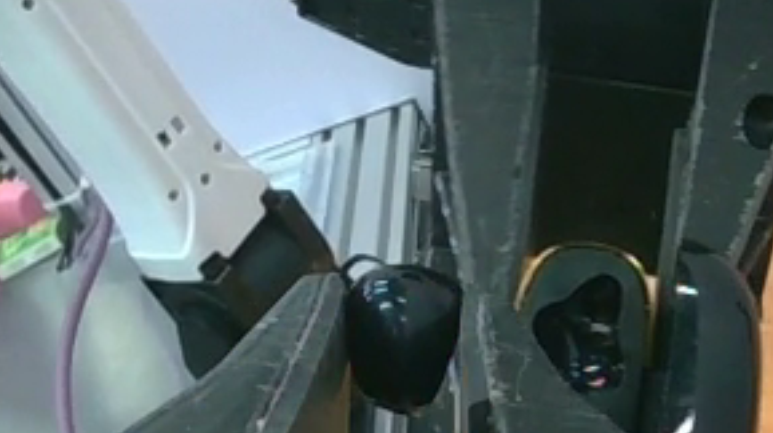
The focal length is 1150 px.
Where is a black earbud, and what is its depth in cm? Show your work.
Pixel: (405, 330)
Edge pixels: (402, 265), (402, 412)
Apparent size = 412 - 265 = 147 px
Real size ≈ 1.8 cm
Depth = focal length * real size / apparent size = 1150 * 1.8 / 147 = 14.1 cm
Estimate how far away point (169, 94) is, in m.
0.534
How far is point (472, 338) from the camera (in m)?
0.118
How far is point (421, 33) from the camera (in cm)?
33.3
